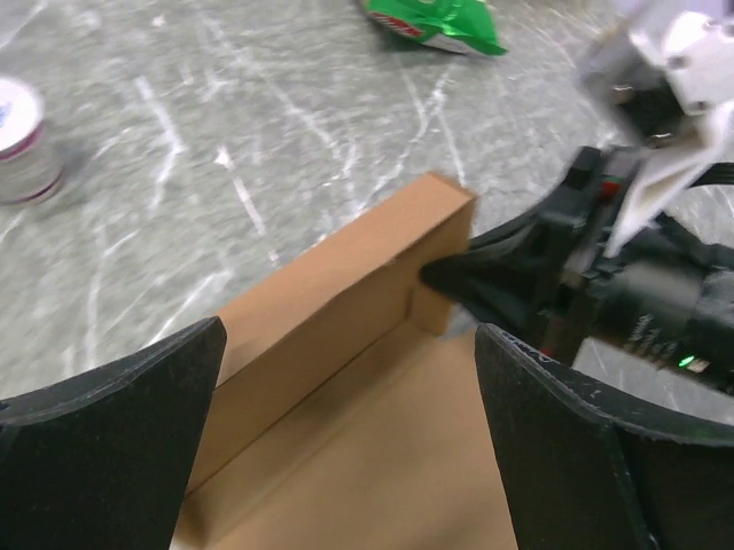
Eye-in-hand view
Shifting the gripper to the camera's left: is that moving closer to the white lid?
yes
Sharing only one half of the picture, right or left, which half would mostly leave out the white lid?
right
